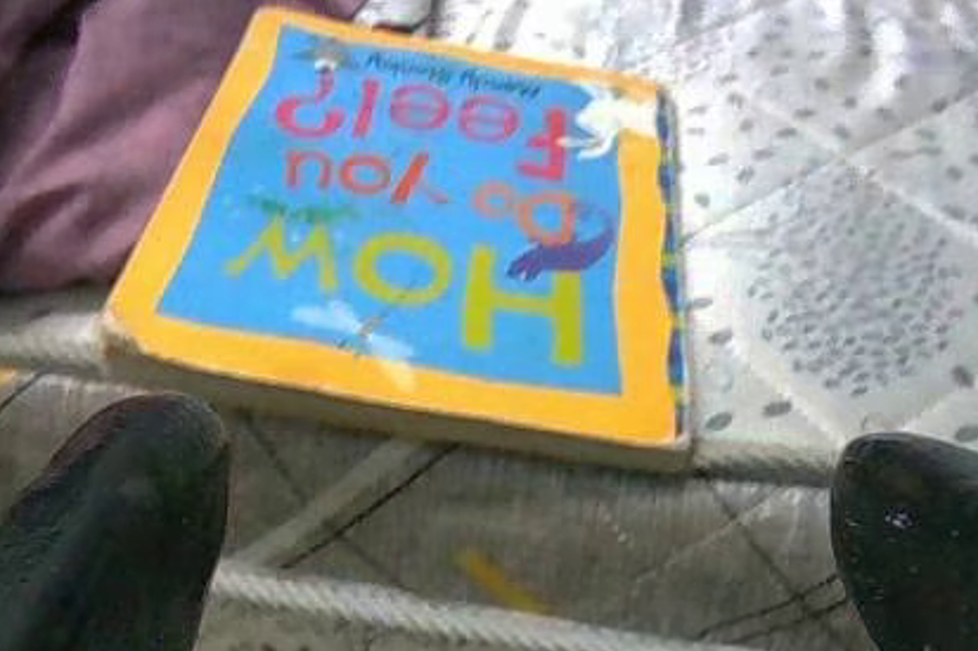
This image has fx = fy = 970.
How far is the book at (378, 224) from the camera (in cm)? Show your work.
True span ≈ 16.6 cm
Opposite edges: (168, 185), (680, 280)
Span in the image = √((680 − 168)² + (280 − 185)²) = 521 px
Depth = focal length × true span ÷ span in the image = 970 × 16.6 ÷ 521 = 30.9 cm
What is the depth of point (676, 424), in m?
0.272
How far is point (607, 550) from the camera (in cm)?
28.6
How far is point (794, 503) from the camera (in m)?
0.272
